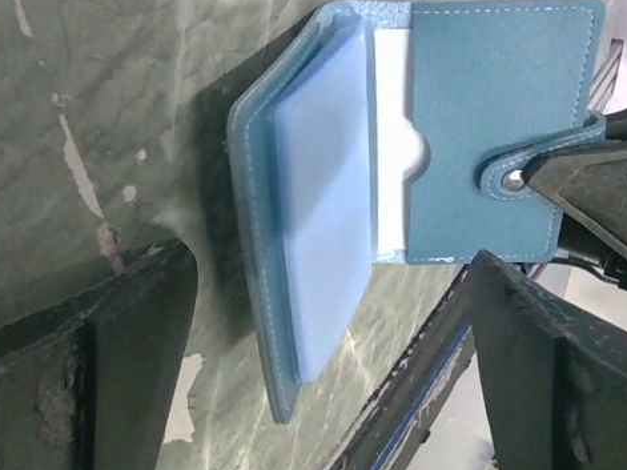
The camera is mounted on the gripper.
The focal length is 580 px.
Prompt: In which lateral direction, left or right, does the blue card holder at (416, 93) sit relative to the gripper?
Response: right

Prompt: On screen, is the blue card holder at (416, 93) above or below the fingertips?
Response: Above

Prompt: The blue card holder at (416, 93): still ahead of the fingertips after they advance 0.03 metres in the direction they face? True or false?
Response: True

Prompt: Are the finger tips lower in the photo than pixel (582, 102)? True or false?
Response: True

